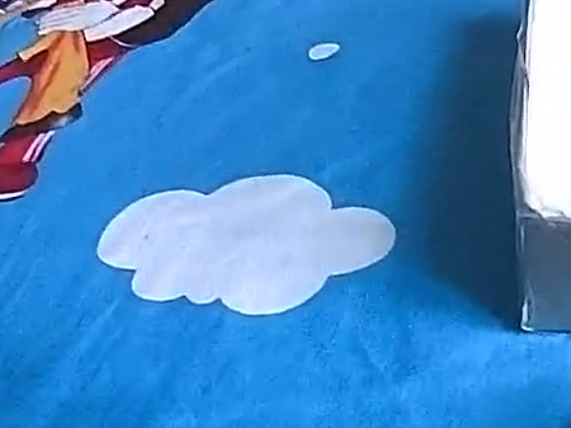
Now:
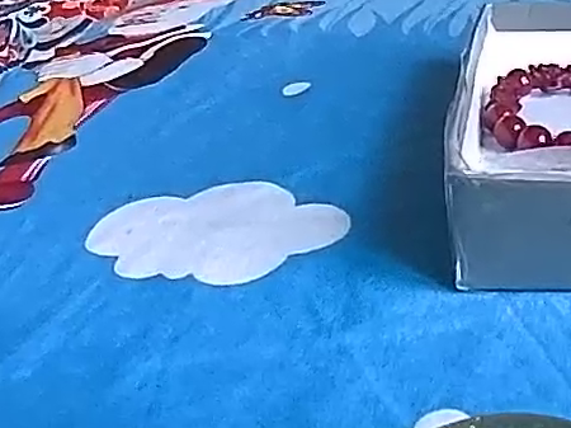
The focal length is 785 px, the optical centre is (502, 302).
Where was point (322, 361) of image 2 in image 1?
[376, 423]
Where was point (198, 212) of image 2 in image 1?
[222, 214]
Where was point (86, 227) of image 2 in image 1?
[97, 230]
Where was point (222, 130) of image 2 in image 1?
[244, 103]
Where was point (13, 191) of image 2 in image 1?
[14, 176]
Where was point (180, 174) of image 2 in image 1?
[200, 162]
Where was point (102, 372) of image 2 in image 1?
out of view
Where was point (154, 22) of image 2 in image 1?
out of view
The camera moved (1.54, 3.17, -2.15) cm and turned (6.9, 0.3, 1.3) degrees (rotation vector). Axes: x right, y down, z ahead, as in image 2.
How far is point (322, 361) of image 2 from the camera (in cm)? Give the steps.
Match in image 1: (376, 423)
Lens distortion: small
Without the rotation = (376, 423) rotated by (-6.9, -0.3, -1.3) degrees = (372, 525)
Disparity in y = 525 − 361 = 164 px
Pixels from centre = 525 − 302 = 223 px
Depth = (focal length × move down − pixels from centre × move ahead) / disparity = (785 × 3.17 − 223 × (-2.15)) / 164 = (2488.45 − (-479.45)) / 164 = 2967.9 / 164 = 18.1 cm
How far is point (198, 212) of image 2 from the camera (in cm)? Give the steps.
Match in image 1: (222, 214)
Lens distortion: too large to triangulate
Depth ≈ 24.0 cm
